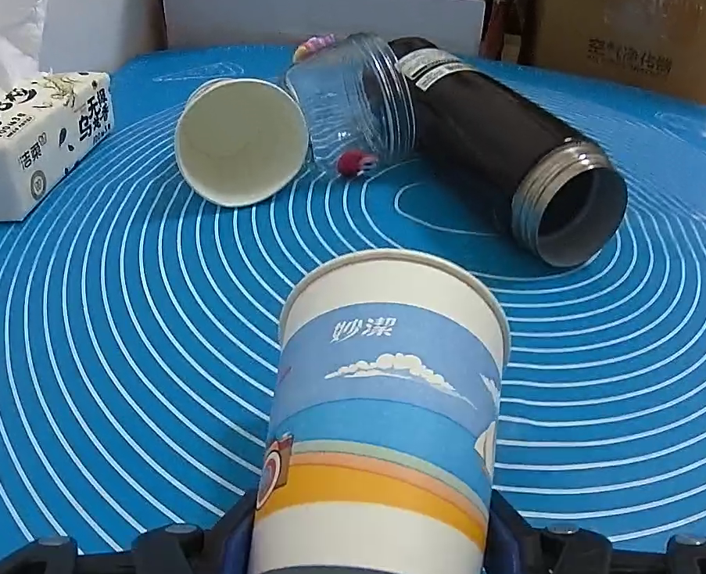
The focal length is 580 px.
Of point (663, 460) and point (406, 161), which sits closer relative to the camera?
point (663, 460)

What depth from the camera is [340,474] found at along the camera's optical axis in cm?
10.8

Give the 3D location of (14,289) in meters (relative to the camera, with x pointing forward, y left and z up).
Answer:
(0.253, 0.166, 0.004)

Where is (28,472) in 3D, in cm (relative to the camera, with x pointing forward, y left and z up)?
(17.2, 11.3, -6.0)

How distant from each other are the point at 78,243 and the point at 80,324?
2.75 inches

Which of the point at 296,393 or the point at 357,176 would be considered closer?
the point at 296,393

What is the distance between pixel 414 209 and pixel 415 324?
18.7cm

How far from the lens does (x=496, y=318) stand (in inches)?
6.01

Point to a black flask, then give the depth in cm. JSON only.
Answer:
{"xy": [509, 147], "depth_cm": 26.2}

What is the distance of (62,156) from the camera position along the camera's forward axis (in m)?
0.336

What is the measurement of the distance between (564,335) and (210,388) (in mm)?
145

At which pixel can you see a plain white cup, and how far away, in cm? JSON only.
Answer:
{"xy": [243, 139], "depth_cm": 29.9}

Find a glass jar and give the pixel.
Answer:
(356, 92)

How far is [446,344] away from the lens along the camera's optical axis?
0.434 ft

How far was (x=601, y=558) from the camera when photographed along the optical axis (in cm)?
8.3

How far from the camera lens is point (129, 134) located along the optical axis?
401 millimetres

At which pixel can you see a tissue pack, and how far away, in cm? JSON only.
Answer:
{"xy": [12, 147], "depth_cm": 28.0}

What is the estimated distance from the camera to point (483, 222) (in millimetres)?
303

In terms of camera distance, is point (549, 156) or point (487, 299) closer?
point (487, 299)

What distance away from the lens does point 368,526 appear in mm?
100

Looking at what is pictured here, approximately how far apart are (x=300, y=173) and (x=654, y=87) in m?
0.515
